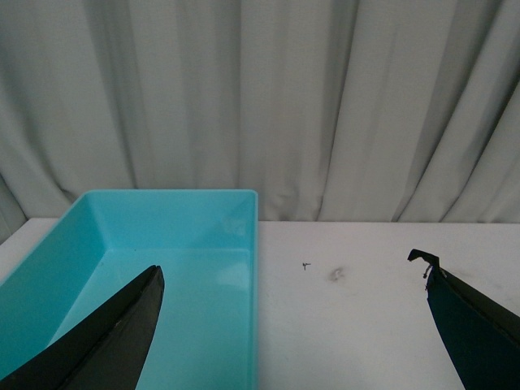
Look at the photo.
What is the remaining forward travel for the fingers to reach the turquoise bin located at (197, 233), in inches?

12.4 in

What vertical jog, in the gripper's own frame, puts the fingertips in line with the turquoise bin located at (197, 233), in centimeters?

down 21.5 cm

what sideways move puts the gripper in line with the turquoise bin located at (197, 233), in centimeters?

left 10.0 cm

